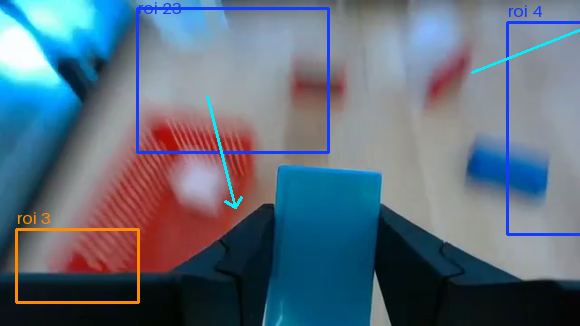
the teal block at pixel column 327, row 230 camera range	9.3 cm
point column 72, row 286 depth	3.5 cm
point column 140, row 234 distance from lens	27.6 cm
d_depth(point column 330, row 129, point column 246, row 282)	25.9 cm
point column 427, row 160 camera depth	29.7 cm
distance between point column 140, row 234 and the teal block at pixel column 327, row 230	24.3 cm
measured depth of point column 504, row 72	35.0 cm
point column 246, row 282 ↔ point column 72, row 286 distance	3.8 cm
